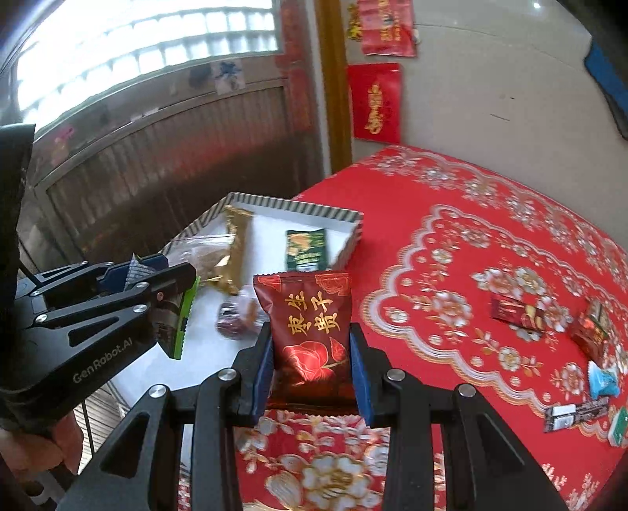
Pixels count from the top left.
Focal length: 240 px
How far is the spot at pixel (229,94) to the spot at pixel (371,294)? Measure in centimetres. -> 49.3
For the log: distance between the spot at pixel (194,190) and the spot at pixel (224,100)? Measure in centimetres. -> 21.2
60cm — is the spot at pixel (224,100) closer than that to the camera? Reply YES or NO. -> YES
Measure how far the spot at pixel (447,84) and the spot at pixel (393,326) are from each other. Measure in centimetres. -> 62.7
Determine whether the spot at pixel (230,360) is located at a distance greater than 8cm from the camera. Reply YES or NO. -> YES
